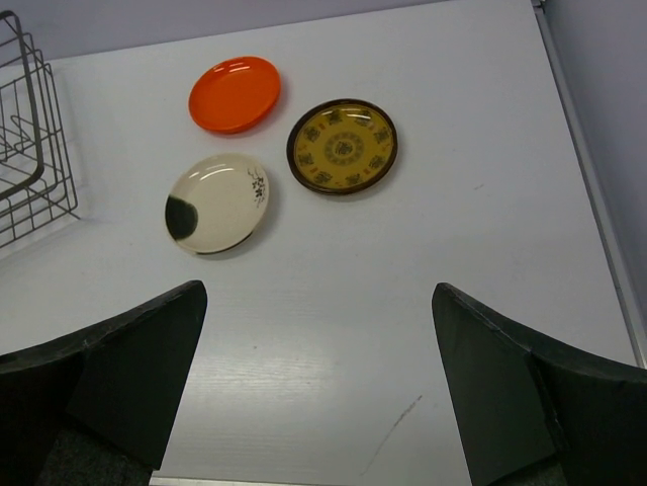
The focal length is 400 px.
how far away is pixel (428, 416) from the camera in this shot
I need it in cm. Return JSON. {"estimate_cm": 39.9}
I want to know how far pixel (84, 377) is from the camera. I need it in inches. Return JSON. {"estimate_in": 3.1}
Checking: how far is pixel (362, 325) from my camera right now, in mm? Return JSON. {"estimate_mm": 449}
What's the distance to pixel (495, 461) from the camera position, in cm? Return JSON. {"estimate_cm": 9.1}
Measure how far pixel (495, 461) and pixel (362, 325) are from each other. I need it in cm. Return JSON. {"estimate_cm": 36.0}
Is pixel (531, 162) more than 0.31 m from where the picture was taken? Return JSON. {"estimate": true}
